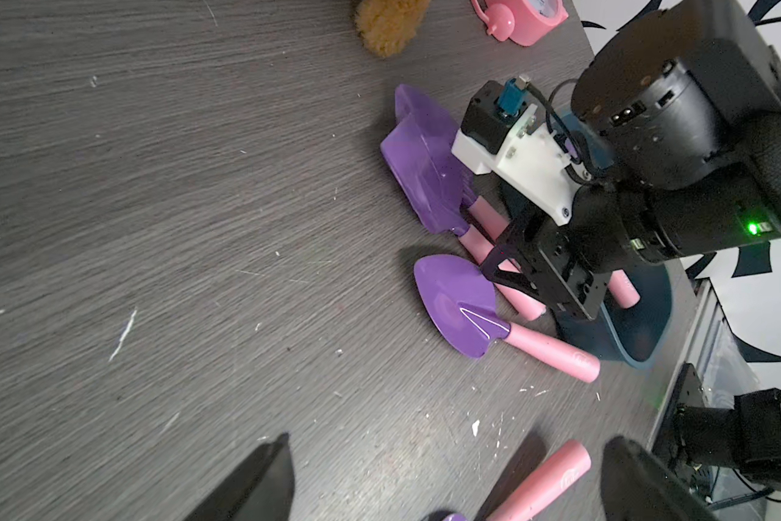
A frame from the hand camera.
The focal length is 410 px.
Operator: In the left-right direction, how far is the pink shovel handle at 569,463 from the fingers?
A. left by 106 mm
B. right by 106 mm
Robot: B.
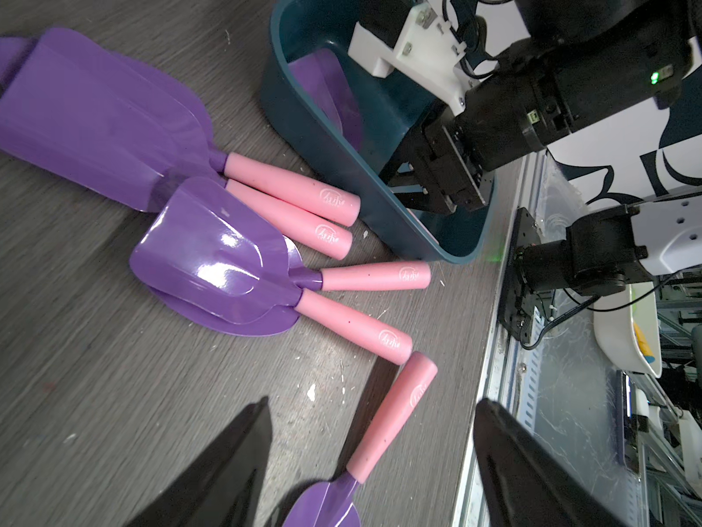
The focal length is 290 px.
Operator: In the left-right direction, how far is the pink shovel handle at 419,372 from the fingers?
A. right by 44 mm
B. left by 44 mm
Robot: A.
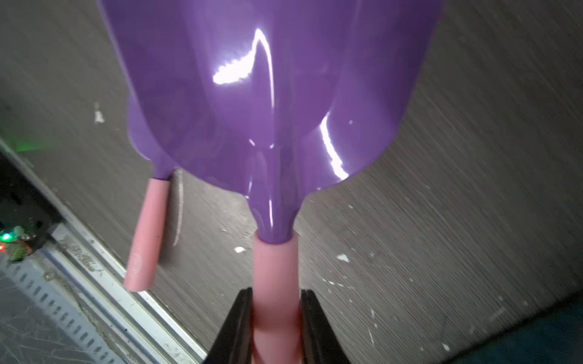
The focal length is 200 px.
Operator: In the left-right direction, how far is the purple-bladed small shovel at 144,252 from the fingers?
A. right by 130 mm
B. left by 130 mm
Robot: B.
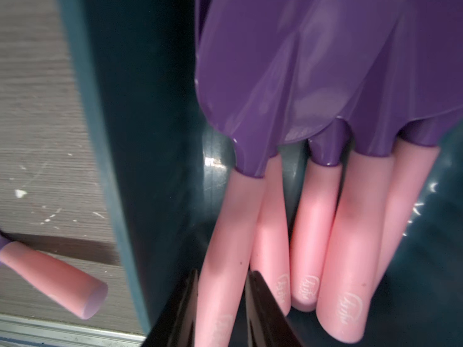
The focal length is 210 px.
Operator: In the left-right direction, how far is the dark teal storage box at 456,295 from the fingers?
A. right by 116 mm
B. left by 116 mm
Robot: A.
